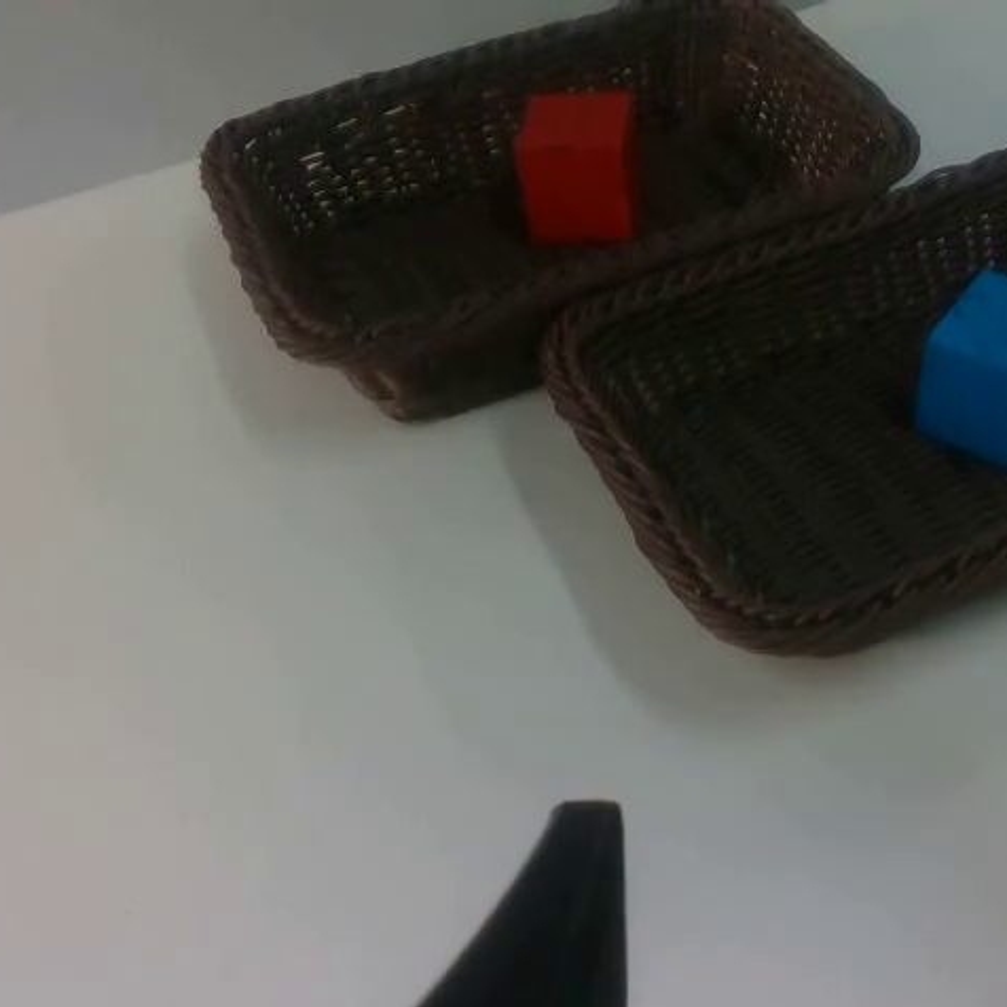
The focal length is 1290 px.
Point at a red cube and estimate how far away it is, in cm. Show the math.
Position in the image: (576, 142)
Edges: (574, 96), (581, 242)
Apparent size = sqrt((581 - 574)^2 + (242 - 96)^2) = 146 px
Actual size: about 6.4 cm
Depth = focal length * actual size / apparent size = 1290 * 6.4 / 146 = 56.5 cm
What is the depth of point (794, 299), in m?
0.541
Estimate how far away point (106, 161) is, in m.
0.681
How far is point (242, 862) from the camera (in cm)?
43.5
